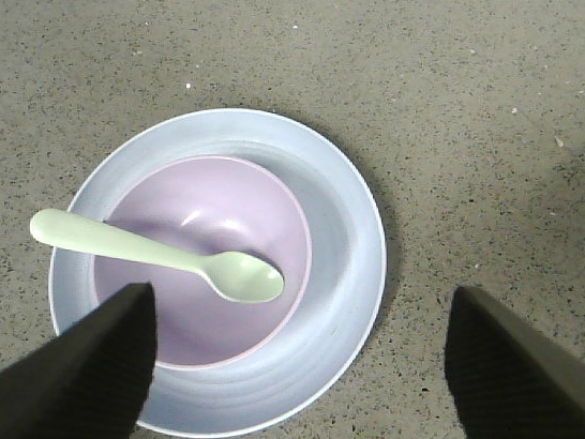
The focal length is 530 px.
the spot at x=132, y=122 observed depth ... 43.6 centimetres.
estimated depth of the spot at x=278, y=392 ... 33.4 centimetres.
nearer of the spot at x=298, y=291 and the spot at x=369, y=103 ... The spot at x=298, y=291.
